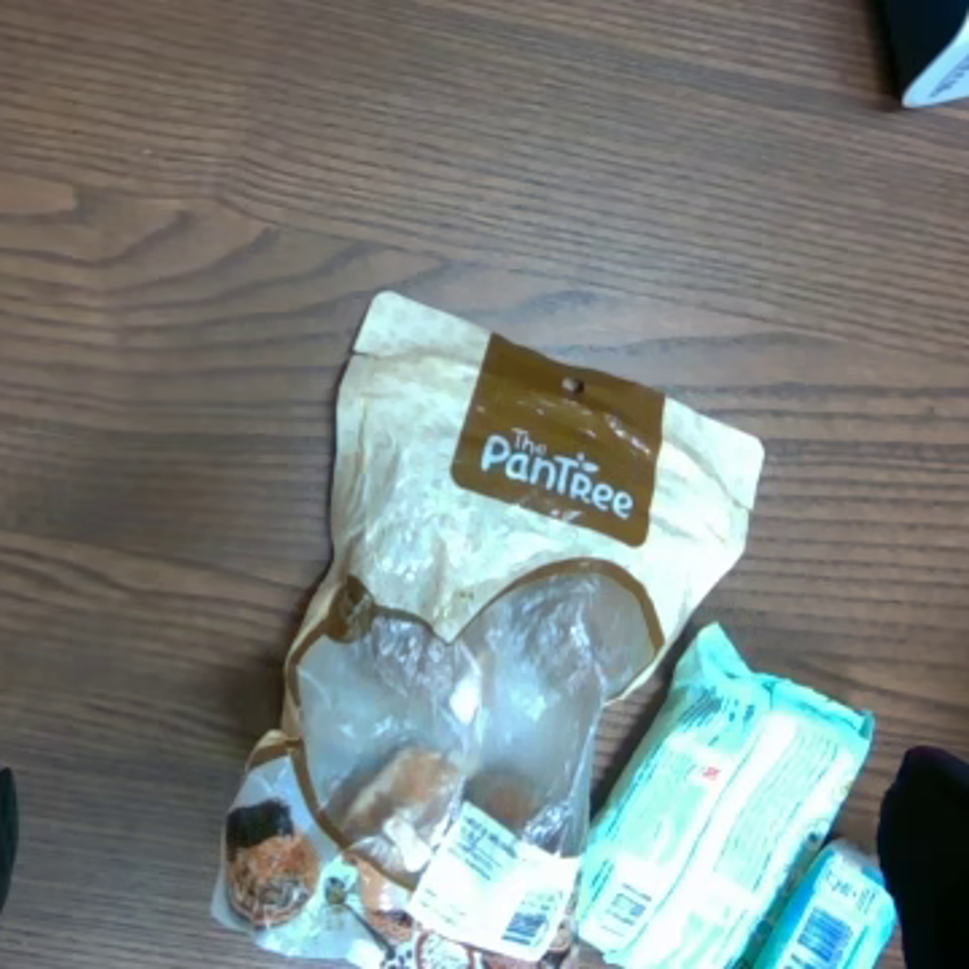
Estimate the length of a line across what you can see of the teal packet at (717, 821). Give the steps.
Physical span: about 6.9 cm
Edge pixels: (623, 772), (797, 863)
Span in pixels = sqrt((797 - 623)^2 + (863 - 772)^2) = 196 px
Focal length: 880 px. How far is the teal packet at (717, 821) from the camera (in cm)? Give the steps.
Depth = focal length * physical span / span in pixels = 880 * 6.9 / 196 = 31.0 cm
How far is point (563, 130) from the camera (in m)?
0.319
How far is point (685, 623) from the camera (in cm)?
30.9
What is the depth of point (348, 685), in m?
0.292
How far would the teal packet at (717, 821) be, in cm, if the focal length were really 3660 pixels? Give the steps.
Depth = focal length * physical span / span in pixels = 3660 * 6.9 / 196 = 128.8 cm
